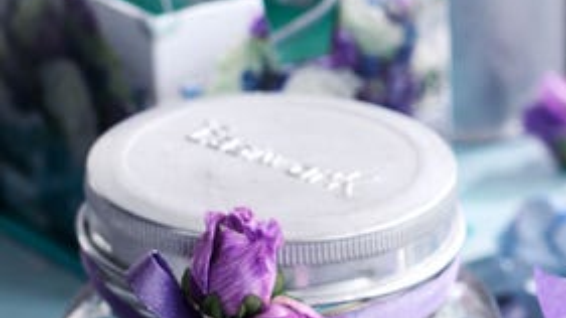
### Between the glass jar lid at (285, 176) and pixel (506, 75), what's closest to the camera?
The glass jar lid at (285, 176).

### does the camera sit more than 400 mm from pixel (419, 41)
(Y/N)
Y.

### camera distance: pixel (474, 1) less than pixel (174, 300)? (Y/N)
N.

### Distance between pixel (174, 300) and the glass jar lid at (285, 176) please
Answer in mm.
55 mm.

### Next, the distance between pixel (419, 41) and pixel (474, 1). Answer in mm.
89 mm.

